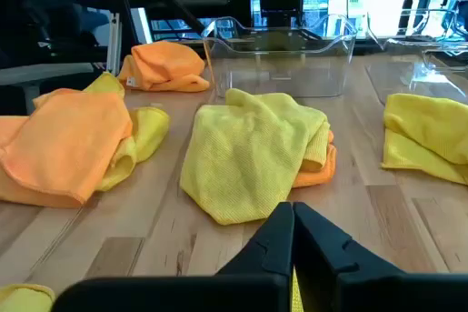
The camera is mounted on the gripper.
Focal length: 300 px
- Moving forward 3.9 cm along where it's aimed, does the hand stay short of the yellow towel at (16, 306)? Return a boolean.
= true
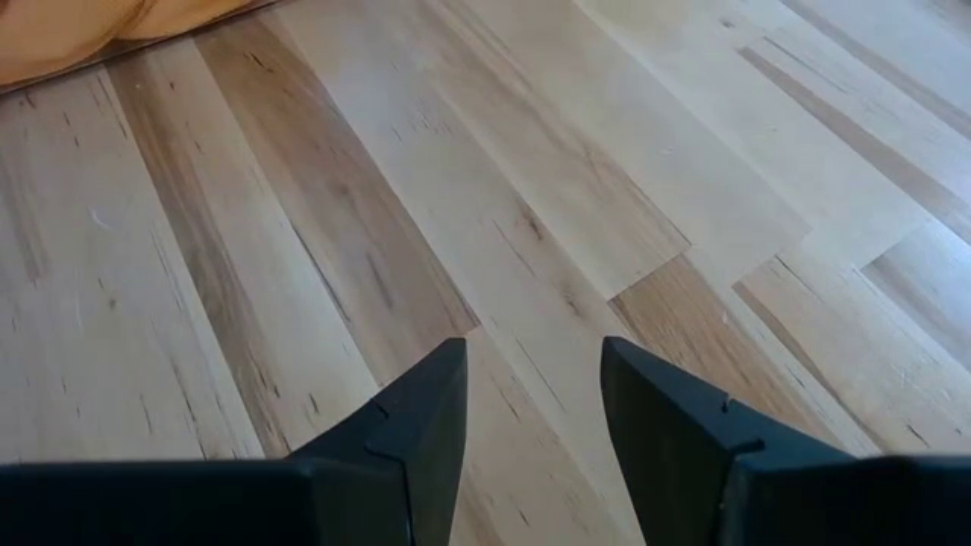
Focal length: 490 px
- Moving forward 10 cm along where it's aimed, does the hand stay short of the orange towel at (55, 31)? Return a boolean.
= true
